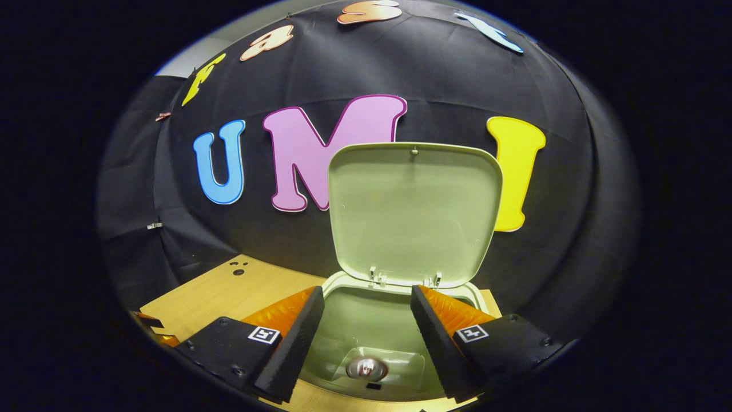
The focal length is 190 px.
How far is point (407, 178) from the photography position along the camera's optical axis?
0.177m

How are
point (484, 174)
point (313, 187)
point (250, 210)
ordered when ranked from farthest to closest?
point (250, 210) > point (313, 187) > point (484, 174)

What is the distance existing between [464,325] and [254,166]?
0.573m

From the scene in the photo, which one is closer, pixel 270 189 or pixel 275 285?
pixel 270 189

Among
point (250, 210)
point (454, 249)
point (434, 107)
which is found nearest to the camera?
point (454, 249)

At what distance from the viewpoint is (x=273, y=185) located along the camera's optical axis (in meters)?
0.457

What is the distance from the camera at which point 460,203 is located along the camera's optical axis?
17.0cm

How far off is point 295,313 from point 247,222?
0.606m

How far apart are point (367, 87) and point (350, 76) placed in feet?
0.177

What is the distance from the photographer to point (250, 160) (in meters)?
0.440

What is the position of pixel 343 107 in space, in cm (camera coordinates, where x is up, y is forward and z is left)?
(24.8, 33.0, 4.6)

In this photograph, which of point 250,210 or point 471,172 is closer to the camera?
point 471,172

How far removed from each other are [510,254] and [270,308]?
0.529 metres

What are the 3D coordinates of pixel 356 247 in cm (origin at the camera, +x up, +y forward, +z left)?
(-4.9, 22.0, 1.1)

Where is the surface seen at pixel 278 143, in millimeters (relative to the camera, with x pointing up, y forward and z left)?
(194, 396, 220)

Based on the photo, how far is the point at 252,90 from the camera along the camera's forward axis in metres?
0.343

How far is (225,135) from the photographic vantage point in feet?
1.329

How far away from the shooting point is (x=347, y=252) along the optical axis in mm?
226

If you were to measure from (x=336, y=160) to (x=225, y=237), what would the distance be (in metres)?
0.837

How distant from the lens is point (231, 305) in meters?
0.424

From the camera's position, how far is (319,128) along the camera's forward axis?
361 millimetres

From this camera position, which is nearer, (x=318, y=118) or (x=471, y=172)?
(x=471, y=172)

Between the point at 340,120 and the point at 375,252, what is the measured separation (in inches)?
12.17
